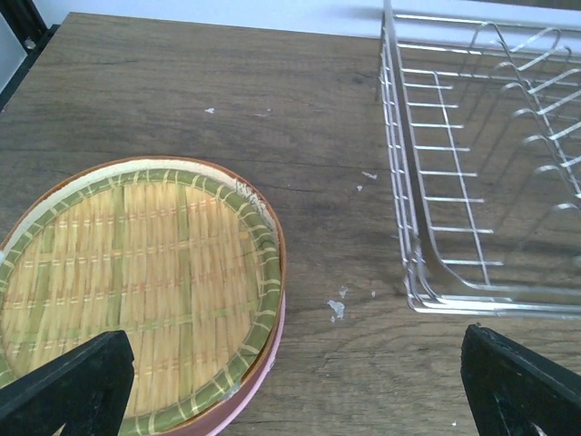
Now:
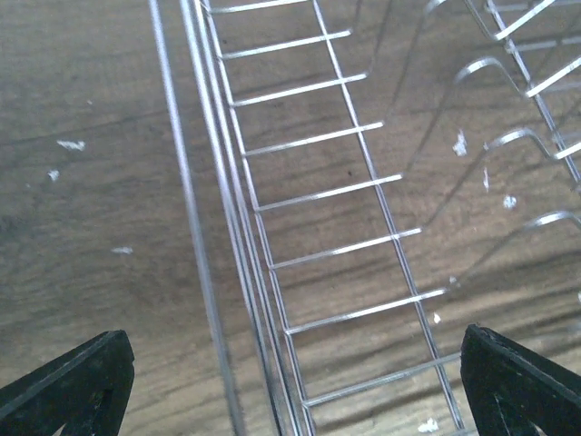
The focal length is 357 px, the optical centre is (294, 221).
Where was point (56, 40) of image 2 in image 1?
[363, 122]
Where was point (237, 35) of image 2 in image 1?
[464, 142]
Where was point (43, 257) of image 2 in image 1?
[351, 228]
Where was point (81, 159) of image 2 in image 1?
[374, 183]
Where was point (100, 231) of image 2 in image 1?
[384, 223]
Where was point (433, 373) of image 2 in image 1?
out of view
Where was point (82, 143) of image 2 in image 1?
[375, 176]
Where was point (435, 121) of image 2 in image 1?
out of view
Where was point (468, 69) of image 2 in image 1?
out of view
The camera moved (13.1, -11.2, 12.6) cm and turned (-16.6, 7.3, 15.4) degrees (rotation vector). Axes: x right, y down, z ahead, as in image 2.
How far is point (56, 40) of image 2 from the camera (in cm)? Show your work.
Match in image 1: (363, 122)
Lens distortion: small
With the camera's turn undone = (363, 122) rotated by (16.6, -7.3, -15.4) degrees = (276, -11)
Shift in x = 276 - 56 = 220 px
Pixels from centre = 276 - 294 = -18 px
Depth = (focal length * move right - pixels from centre * move ahead) / shift = (357 * 13.1 - (-18) * 12.6) / 220 = (4676.7 - (-226.8)) / 220 = 4903.5 / 220 = 22.3 cm
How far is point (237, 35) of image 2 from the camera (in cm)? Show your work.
Match in image 1: (464, 142)
Lens distortion: small
With the camera's turn undone = (464, 142) rotated by (16.6, -7.3, -15.4) degrees = (386, -11)
Shift in x = 386 - 237 = 149 px
Pixels from centre = 386 - 294 = 92 px
Depth = (focal length * move right - pixels from centre * move ahead) / shift = (357 * 13.1 - 92 * 12.6) / 149 = (4676.7 - 1159.2) / 149 = 3517.5 / 149 = 23.6 cm
